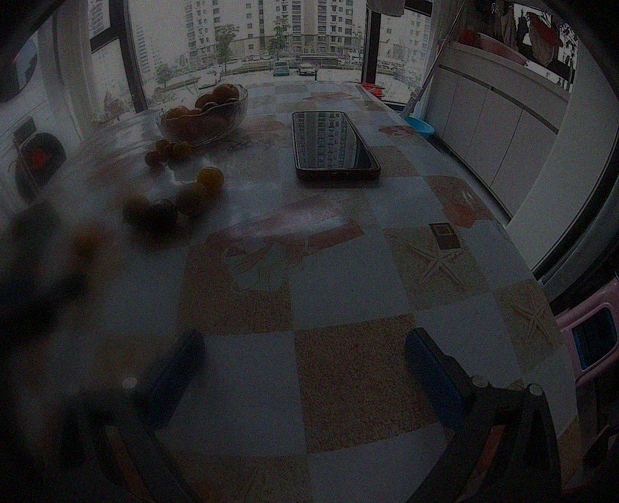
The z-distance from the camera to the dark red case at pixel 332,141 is 219 millimetres.
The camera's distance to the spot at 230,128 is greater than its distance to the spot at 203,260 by 102 millimetres.
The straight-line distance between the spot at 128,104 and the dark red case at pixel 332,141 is 1797 millimetres.
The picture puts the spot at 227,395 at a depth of 97 millimetres.
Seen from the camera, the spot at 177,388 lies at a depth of 77 millimetres.
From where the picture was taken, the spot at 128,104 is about 1035 millimetres away.
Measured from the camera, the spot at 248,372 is 104 millimetres away.
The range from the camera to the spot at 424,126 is 1390 millimetres.
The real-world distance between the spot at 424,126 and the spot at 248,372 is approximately 1924 millimetres.
